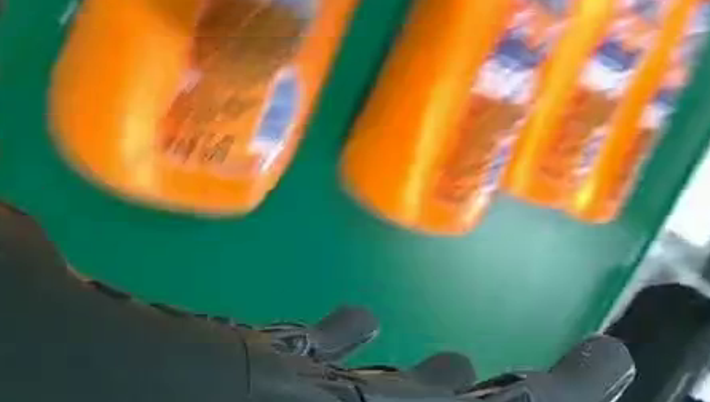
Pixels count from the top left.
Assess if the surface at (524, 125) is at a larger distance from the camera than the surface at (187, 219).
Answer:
Yes.
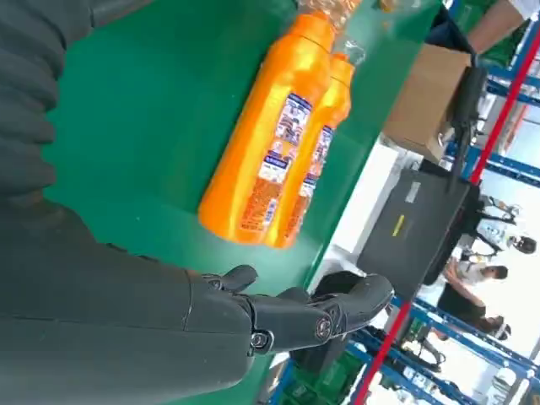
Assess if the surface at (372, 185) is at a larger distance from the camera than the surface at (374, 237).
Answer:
No.
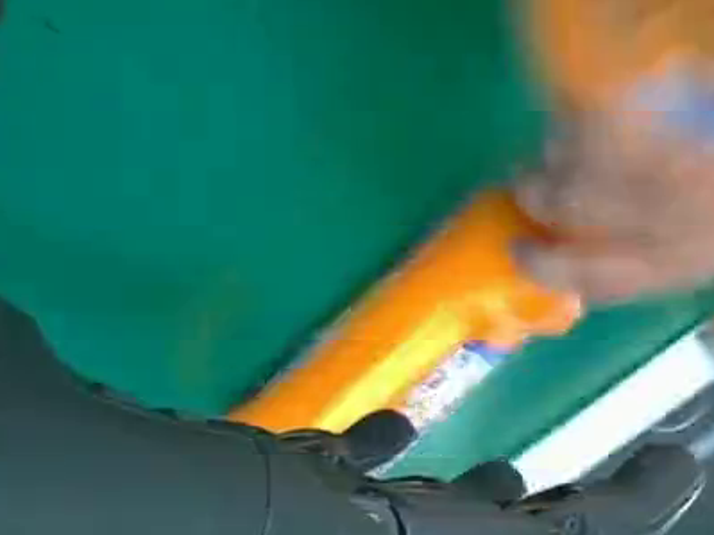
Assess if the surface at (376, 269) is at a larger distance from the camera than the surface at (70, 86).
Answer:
Yes.
